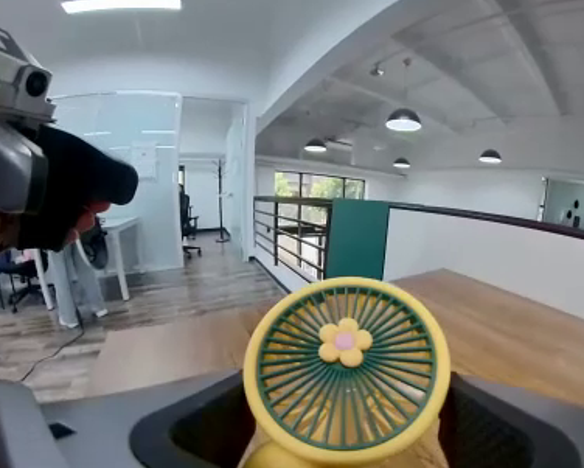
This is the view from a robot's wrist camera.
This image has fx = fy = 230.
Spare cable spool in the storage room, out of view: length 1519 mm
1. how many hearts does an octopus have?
An octopus has three hearts.
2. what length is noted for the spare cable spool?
The spare cable spool's length is noted as 1519 mm.
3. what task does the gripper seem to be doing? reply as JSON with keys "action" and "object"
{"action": "holding or picking up", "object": "yellow and green handheld fan"}
4. Which one is deeper in the image, pixel (x=399, y=310) or pixel (x=218, y=61)? Tell me briefly.
Pixel (x=218, y=61), I'd say.
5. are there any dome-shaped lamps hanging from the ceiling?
Yes, several dark ones
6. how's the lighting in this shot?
Bright and fairly even indoors
